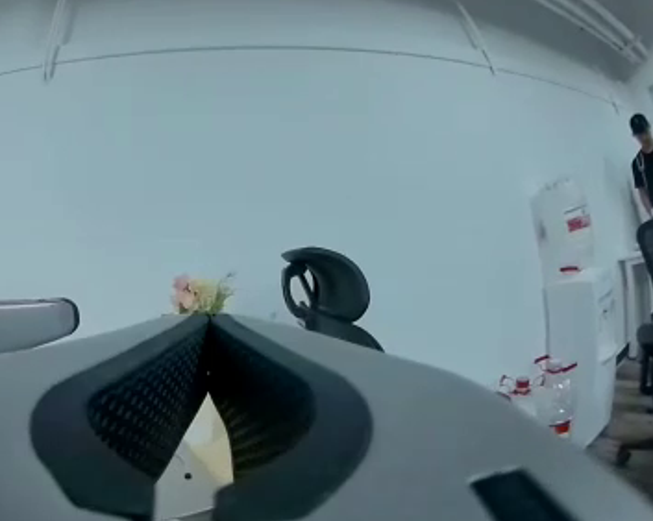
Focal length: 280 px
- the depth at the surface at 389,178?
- 47.4 in
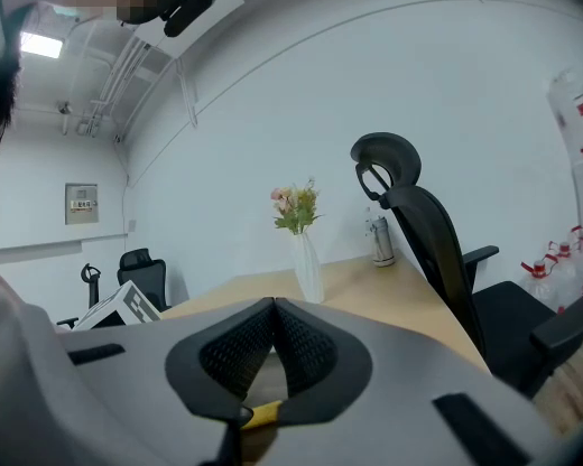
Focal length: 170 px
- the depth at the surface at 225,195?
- 42.7 in
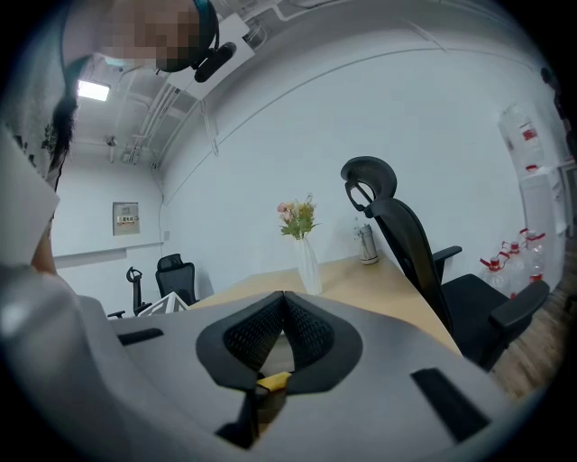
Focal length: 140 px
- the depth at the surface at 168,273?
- 48.1 in
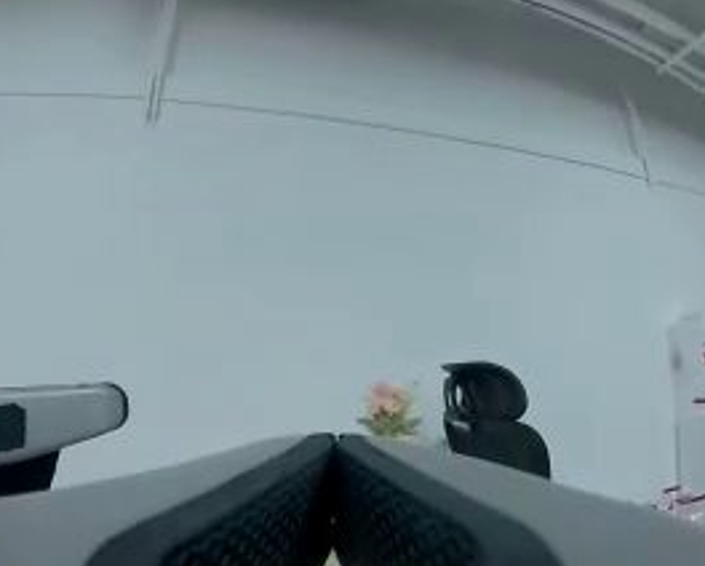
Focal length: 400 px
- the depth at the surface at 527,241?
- 65.7 in
